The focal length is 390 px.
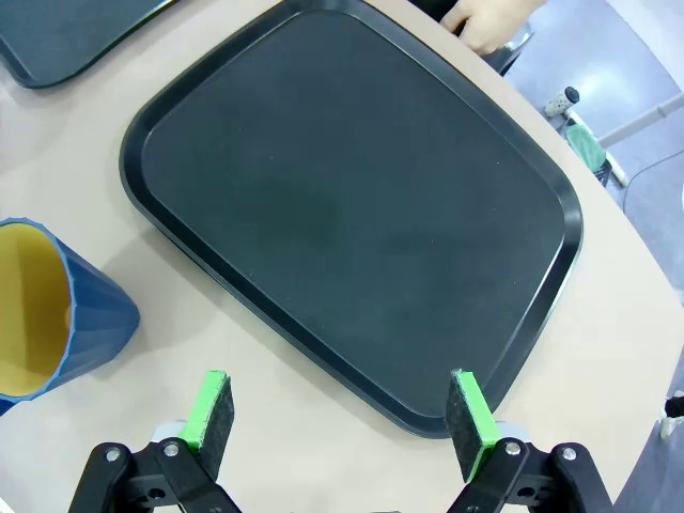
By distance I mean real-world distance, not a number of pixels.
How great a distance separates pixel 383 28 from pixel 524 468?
34.8 centimetres

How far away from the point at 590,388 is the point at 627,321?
9.0 cm

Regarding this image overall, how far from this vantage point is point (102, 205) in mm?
240

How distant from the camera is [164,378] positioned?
23.5 centimetres

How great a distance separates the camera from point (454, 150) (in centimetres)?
30.2

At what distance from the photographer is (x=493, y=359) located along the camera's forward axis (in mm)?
281

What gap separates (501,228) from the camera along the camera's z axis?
30.0 centimetres

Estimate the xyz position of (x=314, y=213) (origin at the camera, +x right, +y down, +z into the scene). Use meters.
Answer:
(-0.020, -0.037, 0.269)

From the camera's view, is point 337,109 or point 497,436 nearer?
point 497,436

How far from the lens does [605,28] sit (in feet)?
5.606

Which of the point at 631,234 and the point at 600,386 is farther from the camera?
the point at 631,234

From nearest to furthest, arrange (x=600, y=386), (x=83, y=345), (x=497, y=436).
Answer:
1. (x=497, y=436)
2. (x=83, y=345)
3. (x=600, y=386)

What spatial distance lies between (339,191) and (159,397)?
192mm

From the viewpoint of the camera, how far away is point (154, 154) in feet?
0.823

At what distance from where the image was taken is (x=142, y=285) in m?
0.240

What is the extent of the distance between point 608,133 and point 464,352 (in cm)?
189.5

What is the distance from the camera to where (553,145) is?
33.4cm

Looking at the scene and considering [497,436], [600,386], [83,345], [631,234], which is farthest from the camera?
[631,234]

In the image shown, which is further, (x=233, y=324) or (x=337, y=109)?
(x=337, y=109)

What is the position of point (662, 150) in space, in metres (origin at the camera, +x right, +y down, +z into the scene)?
(1.868, -0.679, 1.621)

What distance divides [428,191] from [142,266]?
217mm

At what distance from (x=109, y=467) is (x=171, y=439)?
0.063ft

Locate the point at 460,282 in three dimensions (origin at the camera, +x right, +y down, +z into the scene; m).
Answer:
(0.089, 0.013, 0.285)
